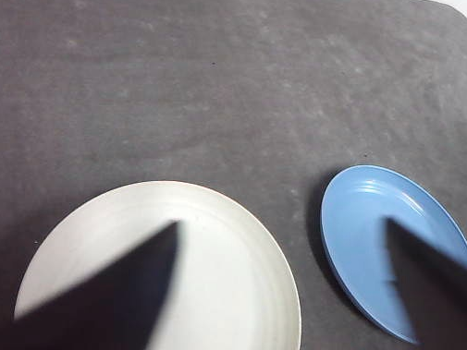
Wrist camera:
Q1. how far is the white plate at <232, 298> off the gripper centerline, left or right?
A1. Left: 0.043 m

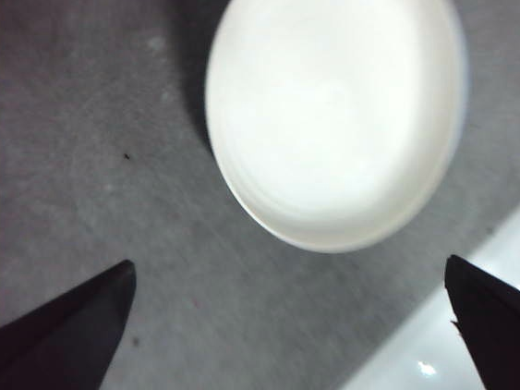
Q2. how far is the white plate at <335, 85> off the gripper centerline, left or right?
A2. Right: 0.029 m

